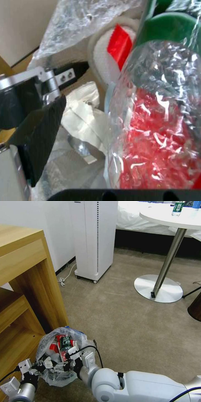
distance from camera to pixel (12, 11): 0.768 m
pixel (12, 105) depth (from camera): 0.160 m
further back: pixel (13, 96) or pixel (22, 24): Pixel (22, 24)
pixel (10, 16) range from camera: 0.778 m
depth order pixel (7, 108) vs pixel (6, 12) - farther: Pixel (6, 12)
